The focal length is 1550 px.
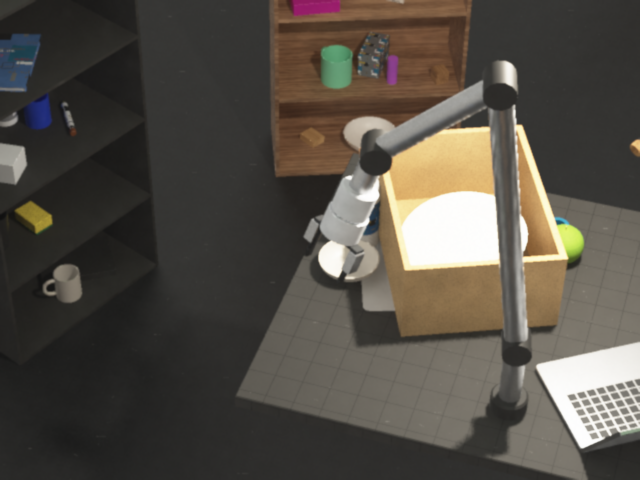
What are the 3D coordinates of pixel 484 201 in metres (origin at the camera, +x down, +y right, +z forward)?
(-0.076, 0.326, 3.080)

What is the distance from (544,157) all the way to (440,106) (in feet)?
8.10

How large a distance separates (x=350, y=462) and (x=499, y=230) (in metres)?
1.50

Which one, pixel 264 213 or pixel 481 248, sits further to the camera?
pixel 264 213

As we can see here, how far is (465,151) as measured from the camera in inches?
123.68

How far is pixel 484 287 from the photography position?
2.86 metres

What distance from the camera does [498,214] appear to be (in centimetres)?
247.2

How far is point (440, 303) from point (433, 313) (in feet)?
0.09

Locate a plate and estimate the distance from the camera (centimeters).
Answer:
(454, 229), 304.8 centimeters

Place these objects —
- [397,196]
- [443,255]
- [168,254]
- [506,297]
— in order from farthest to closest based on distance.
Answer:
[168,254]
[397,196]
[443,255]
[506,297]

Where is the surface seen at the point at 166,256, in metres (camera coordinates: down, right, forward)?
(0.047, -0.437, 4.429)

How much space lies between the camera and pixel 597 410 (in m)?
2.77

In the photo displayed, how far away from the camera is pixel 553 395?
9.171 ft

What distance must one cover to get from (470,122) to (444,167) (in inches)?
70.00

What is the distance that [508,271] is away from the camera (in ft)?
8.34

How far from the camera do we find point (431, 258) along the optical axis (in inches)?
118.00

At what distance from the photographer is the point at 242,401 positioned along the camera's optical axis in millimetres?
2806

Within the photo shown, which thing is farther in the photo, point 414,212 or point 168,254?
point 168,254
